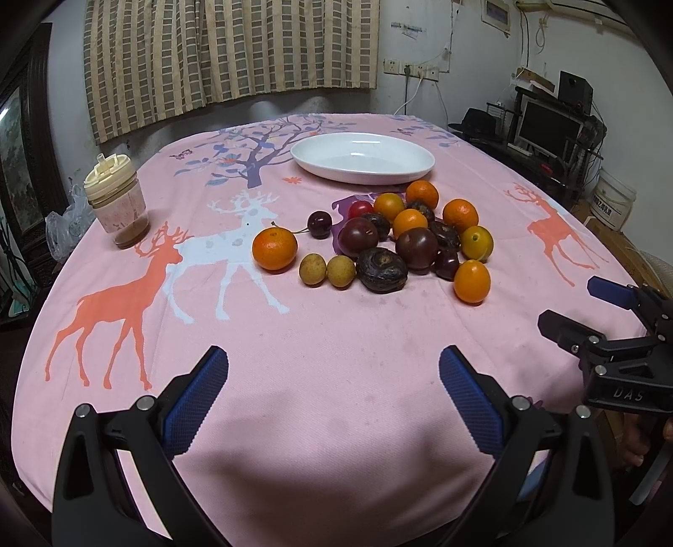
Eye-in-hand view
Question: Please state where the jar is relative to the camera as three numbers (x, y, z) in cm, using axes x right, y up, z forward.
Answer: (-27.1, 11.8, 23.5)

